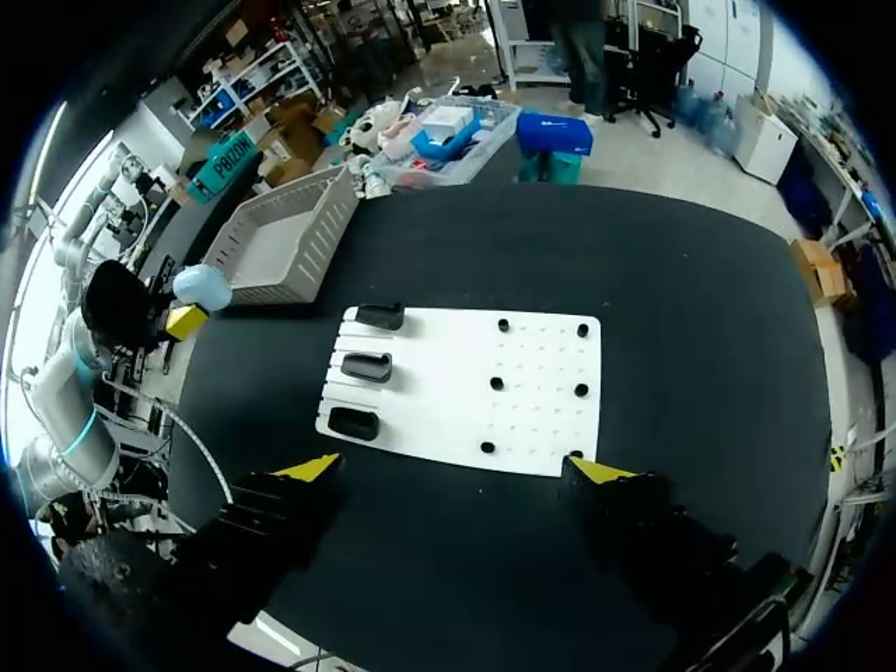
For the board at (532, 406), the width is 16.0 centimetres.
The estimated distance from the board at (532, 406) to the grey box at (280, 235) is 56.9 centimetres.
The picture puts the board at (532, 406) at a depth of 26.6 centimetres.
